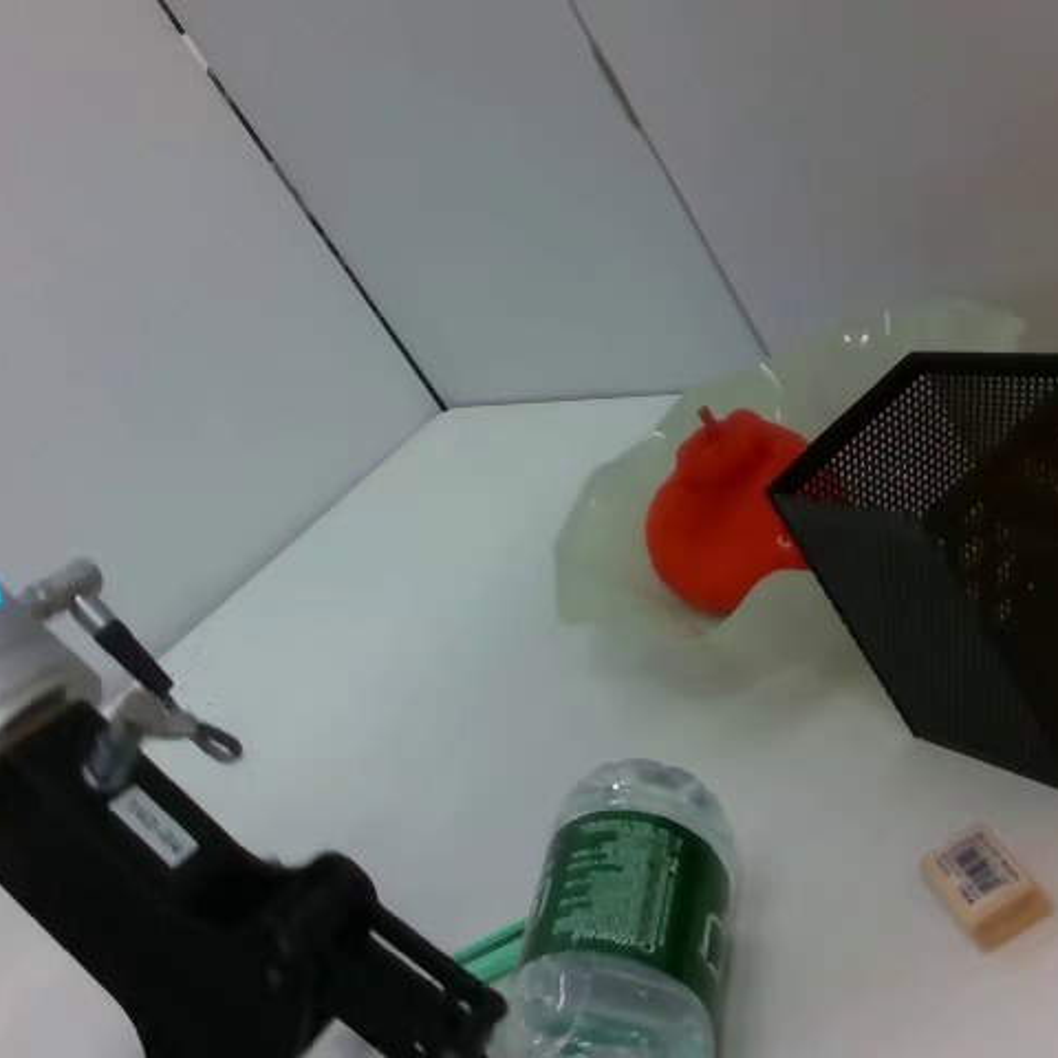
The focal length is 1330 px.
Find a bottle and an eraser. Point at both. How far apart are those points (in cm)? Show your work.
Bottle: pixel (618, 979), depth: about 36.9 cm
Eraser: pixel (977, 876), depth: about 37.9 cm
Offset in the image plane: about 10.5 cm
Depth offset = 37.9 - 36.9 = 1.0 cm
Total distance = sqrt(offset in the image plane^2 + depth offset^2) = sqrt(10.5^2 + 1.0^2) = 10.5 cm
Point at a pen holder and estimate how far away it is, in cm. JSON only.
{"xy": [977, 519], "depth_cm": 36.3}
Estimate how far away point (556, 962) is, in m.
0.378
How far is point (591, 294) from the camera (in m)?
0.823
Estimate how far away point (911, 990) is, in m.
0.375
